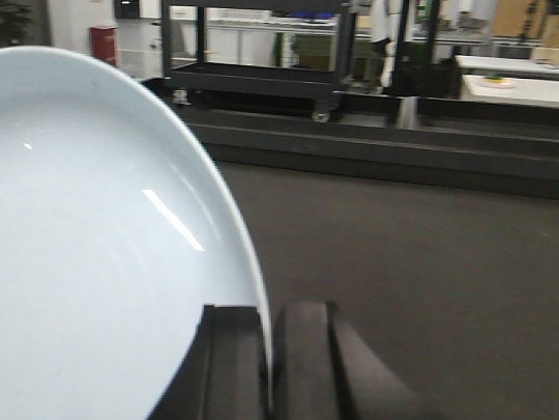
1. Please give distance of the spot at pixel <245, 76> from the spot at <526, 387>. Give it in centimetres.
150.8 cm
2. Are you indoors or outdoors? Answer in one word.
Indoors
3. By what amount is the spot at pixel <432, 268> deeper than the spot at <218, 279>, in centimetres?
61.7 cm
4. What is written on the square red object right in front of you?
The object right in front of you is pale and rounded rather than red and square, and no writing shows on it.
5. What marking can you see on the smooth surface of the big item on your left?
There is a short, bright streak of reflected light on it.
